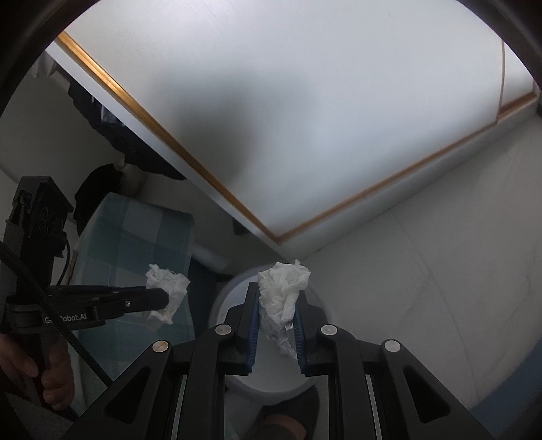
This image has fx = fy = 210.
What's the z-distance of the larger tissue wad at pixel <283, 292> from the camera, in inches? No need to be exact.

Estimated at 4 inches.

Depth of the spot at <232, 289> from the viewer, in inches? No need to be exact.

12 inches or so.

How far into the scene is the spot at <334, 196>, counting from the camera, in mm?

I'd estimate 381 millimetres.

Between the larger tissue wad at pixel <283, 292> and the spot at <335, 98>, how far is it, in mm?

Estimated: 244 millimetres.

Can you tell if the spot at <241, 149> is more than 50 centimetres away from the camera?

no

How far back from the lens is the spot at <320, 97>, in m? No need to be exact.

Estimated at 0.21 metres.

